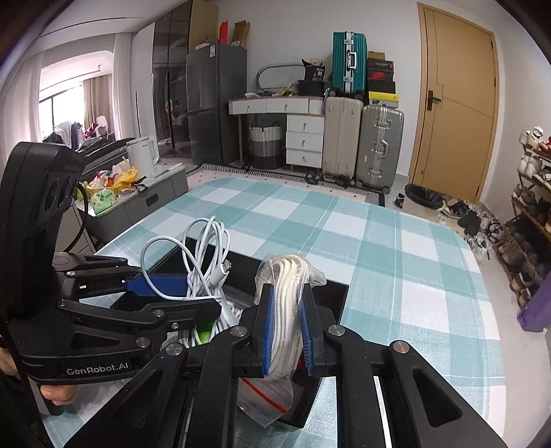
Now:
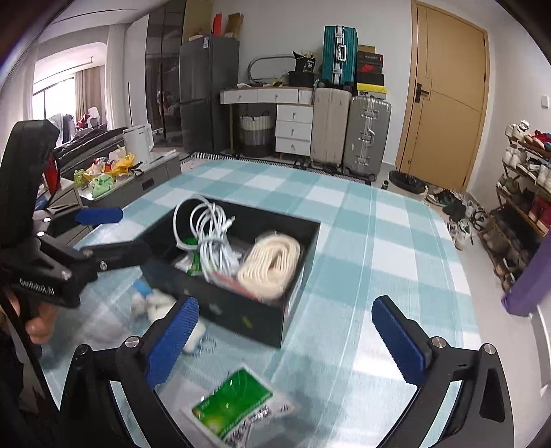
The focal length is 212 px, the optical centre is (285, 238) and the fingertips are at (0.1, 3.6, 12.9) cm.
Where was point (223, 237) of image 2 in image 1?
[219, 293]
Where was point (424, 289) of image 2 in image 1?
[455, 342]
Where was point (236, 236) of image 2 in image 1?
[235, 287]
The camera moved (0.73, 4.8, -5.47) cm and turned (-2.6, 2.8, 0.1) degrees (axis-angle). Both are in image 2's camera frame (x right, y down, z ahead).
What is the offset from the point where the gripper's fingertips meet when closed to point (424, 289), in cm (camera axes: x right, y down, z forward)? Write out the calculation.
Same point in image 1: (455, 342)
Lens distortion: too large to triangulate
Depth by eye ≈ 24.7 cm
Right of the camera ≈ 19.7 cm
Down from the camera ≈ 7.2 cm
Offset = (right, down, depth) - fingertips = (19.7, 7.2, 24.7) - (0.1, 3.6, 12.9) = (19.6, 3.6, 11.8) cm
Between the fingers? no
